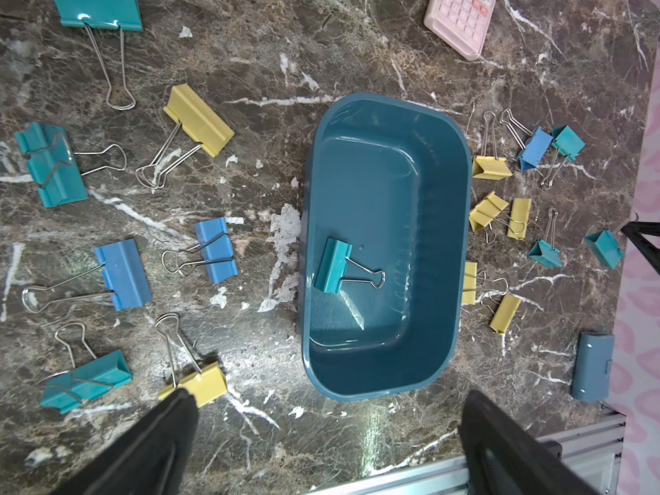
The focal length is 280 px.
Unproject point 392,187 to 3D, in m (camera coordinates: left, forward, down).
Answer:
(-0.070, 0.315, -0.063)

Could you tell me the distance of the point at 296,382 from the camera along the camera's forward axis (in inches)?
11.54

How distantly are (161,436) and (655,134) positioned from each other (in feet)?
2.89

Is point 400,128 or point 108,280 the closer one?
point 108,280

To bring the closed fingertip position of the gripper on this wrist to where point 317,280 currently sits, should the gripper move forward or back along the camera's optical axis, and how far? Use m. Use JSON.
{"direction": "forward", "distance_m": 0.191}

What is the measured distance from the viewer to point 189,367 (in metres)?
0.25

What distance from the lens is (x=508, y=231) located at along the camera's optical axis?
1.275ft

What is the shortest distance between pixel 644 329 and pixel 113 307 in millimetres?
869

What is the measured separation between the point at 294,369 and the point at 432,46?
0.38 metres

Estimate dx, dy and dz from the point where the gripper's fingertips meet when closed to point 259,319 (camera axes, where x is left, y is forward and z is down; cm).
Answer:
(6.9, 17.8, 1.6)

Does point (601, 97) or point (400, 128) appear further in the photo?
point (601, 97)

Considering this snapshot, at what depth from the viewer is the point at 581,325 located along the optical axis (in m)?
0.48

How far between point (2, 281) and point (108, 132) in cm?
12.8

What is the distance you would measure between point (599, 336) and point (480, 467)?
0.56m

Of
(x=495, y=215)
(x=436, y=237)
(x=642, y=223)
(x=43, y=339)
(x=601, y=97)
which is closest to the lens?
(x=43, y=339)

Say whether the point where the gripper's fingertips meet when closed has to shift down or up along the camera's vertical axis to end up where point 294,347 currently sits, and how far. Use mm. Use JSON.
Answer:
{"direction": "down", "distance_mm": 47}

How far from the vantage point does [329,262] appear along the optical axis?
0.28m

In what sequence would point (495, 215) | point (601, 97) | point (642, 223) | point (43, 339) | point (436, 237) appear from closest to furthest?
point (43, 339), point (436, 237), point (495, 215), point (642, 223), point (601, 97)

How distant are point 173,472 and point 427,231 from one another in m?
0.30

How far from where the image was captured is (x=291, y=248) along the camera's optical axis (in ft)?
0.92

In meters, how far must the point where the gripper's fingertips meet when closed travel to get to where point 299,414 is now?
0.23

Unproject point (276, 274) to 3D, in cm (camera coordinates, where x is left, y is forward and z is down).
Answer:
(5.3, 27.6, 2.5)

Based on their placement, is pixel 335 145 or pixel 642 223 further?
pixel 642 223

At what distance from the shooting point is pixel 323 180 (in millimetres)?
283

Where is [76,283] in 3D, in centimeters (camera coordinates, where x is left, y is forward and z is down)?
(20.1, 21.7, 2.7)

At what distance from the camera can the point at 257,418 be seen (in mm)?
280

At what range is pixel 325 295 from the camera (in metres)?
0.29
